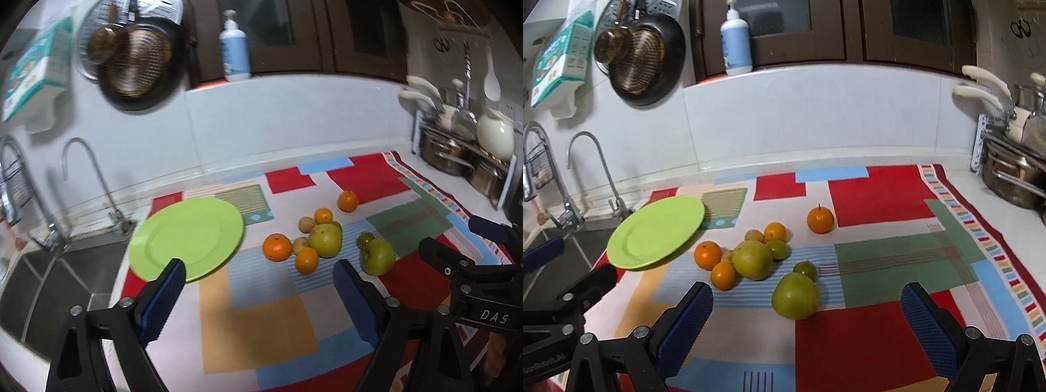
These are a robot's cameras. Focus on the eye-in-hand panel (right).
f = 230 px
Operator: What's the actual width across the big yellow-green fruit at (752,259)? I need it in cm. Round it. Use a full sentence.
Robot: In reality, the big yellow-green fruit at (752,259) is 5 cm wide.
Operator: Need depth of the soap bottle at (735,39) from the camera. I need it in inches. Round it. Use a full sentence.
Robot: Relative to the camera, the soap bottle at (735,39) sits at a depth of 14 in.
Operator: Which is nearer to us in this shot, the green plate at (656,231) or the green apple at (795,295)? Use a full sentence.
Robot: Looking at the green plate at (656,231) and the green apple at (795,295), what sits nearer the lens is the green apple.
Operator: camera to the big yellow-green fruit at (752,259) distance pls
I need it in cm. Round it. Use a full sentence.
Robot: Seen from the camera, the big yellow-green fruit at (752,259) lies at a depth of 26 cm.
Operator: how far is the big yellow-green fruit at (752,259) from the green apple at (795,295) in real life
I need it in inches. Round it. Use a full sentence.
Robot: The distance from the green apple at (795,295) to the big yellow-green fruit at (752,259) is 3 in.
